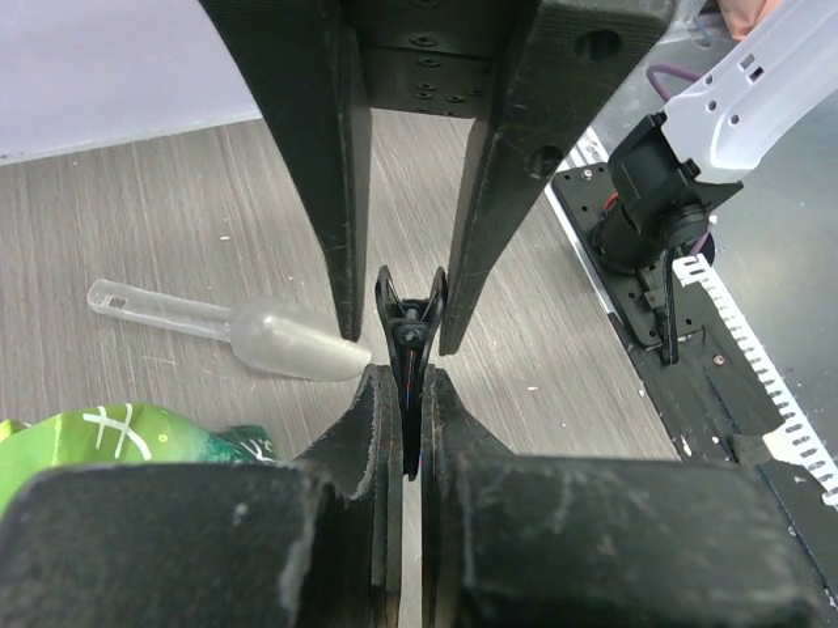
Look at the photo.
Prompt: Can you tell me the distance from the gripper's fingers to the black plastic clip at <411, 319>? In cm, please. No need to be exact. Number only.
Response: 2

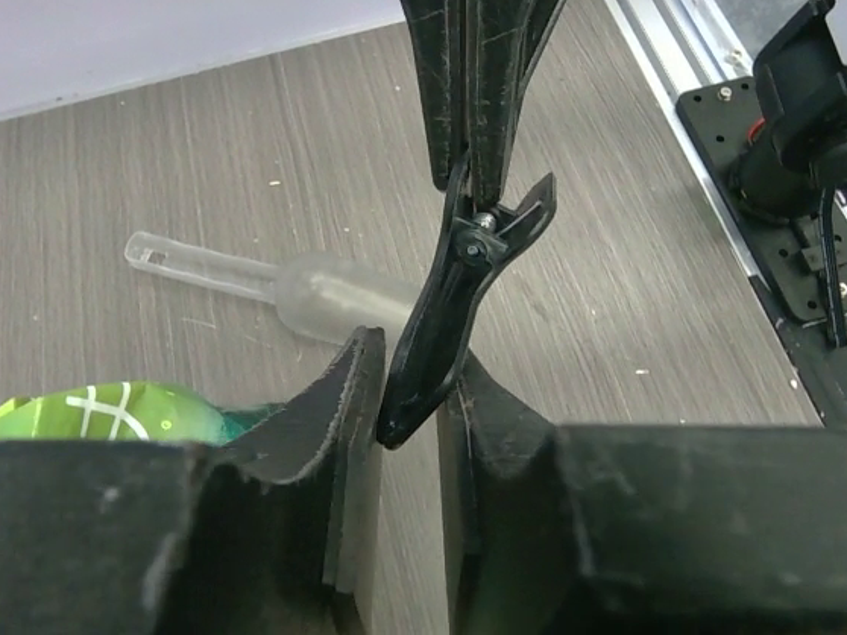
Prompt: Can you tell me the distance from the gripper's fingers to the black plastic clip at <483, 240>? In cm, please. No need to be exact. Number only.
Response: 4

